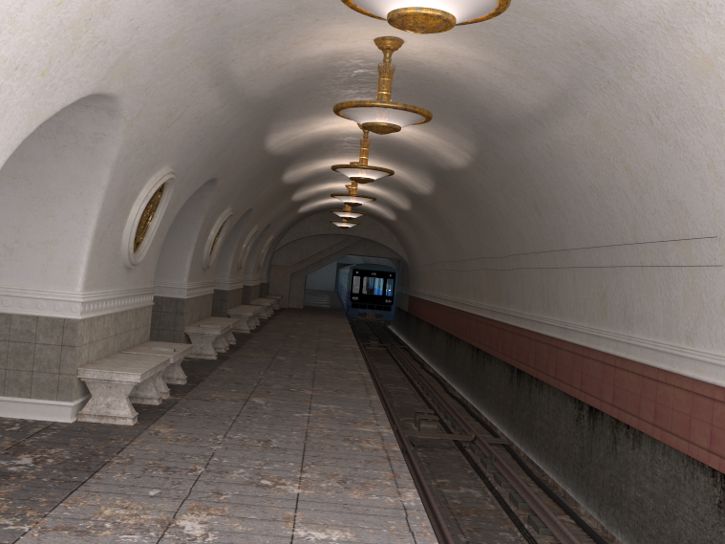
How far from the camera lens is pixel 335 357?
16270mm

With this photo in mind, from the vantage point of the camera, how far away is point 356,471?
703 centimetres

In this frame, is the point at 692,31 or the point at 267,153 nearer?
the point at 692,31

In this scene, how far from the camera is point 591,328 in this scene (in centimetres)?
1040

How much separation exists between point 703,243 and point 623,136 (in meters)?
1.23

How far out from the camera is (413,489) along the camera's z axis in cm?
663

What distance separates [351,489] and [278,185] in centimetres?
1282

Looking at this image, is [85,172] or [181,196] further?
[181,196]

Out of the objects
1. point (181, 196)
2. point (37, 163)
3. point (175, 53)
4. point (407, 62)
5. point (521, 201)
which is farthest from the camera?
point (521, 201)

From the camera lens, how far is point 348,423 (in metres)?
9.26

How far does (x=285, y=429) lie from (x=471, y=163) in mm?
6250

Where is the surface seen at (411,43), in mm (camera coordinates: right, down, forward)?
(495, -2321, 8584)

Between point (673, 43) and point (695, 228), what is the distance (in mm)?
1946

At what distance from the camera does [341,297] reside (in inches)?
2020

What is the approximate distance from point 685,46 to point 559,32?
136cm

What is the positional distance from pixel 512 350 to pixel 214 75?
27.6ft

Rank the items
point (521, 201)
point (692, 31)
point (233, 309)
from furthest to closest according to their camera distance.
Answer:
point (233, 309), point (521, 201), point (692, 31)

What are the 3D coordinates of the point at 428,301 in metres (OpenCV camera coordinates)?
(2.10, 0.94, 27.14)

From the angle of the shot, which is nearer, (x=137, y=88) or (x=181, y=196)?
(x=137, y=88)

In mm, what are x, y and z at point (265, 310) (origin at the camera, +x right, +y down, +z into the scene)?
(-3007, 1177, 26082)

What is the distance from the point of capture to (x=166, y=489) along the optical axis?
595 centimetres

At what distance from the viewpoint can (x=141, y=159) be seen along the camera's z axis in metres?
8.36

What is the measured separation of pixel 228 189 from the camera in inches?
557
